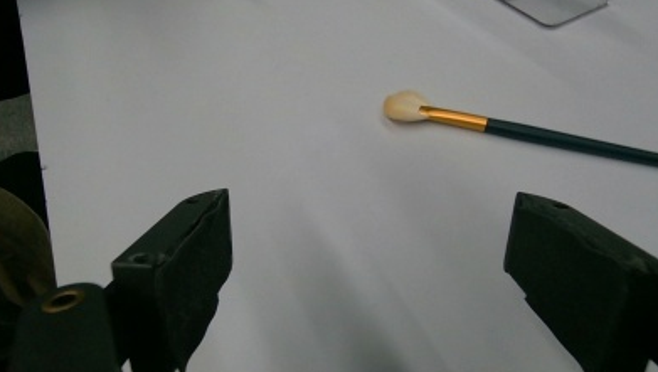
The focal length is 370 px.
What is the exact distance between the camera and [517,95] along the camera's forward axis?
20.5 centimetres

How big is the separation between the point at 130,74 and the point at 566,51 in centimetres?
29.1

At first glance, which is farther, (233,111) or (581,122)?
(233,111)

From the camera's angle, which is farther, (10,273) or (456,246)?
(10,273)

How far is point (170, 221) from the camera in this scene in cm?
7.8

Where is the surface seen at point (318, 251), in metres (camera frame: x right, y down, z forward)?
(-0.004, 0.029, 0.163)

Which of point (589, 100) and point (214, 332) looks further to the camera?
point (589, 100)

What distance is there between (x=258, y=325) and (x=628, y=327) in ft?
0.395

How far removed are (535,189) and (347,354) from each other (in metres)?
0.113

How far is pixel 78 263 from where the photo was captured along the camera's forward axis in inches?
6.83

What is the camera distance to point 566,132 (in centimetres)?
18.6

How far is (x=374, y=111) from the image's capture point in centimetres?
20.9

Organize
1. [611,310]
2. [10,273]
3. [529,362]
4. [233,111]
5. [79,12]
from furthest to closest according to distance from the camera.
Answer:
[79,12] > [10,273] > [233,111] > [529,362] > [611,310]

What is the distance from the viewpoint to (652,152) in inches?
6.68

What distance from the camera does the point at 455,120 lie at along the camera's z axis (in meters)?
0.191

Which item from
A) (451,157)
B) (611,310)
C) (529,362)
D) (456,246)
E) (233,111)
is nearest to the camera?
(611,310)

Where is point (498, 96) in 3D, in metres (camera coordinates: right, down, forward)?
(0.097, -0.051, 0.205)

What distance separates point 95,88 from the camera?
254 millimetres

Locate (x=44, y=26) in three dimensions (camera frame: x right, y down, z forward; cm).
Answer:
(-24.2, -13.6, 31.1)

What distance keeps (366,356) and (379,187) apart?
76 millimetres

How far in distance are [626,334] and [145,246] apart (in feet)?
0.287

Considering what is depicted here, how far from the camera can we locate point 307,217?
0.173m

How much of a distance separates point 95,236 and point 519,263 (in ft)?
0.614
